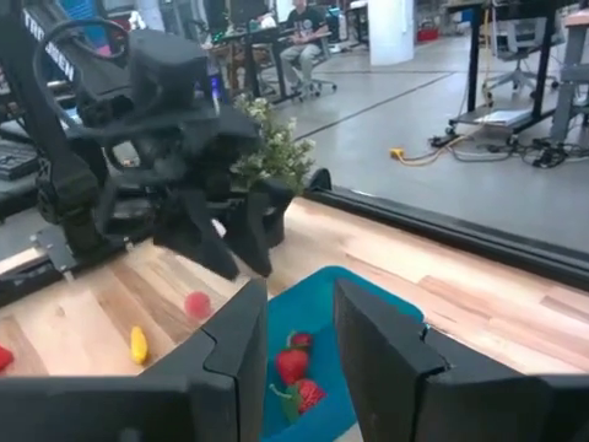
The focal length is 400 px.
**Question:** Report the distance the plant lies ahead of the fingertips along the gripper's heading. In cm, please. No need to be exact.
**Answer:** Approximately 43 cm.

